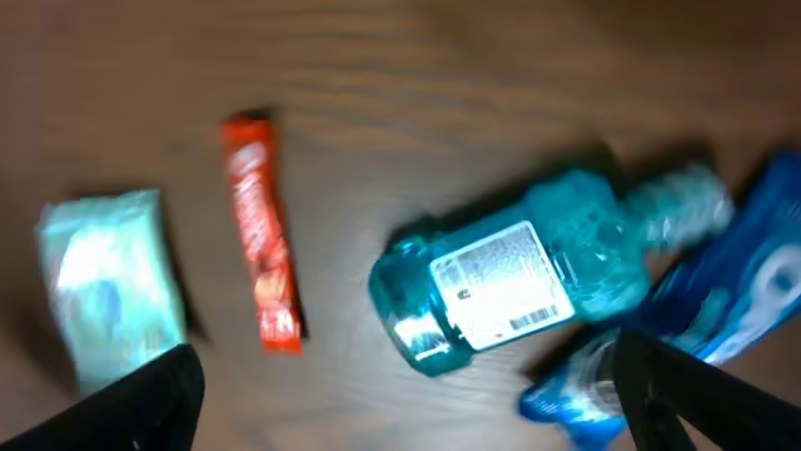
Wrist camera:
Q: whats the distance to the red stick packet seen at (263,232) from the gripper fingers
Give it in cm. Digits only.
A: 17.5
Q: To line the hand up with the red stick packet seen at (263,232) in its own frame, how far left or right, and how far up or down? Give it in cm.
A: 8.2 to the left / 3.6 down
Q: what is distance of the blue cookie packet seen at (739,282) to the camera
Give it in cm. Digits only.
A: 18.8
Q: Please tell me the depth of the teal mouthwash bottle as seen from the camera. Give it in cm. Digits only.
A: 19.9
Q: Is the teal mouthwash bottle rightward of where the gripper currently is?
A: Yep
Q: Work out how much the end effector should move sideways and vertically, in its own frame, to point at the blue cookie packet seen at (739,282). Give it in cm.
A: 15.9 to the right / 3.2 down
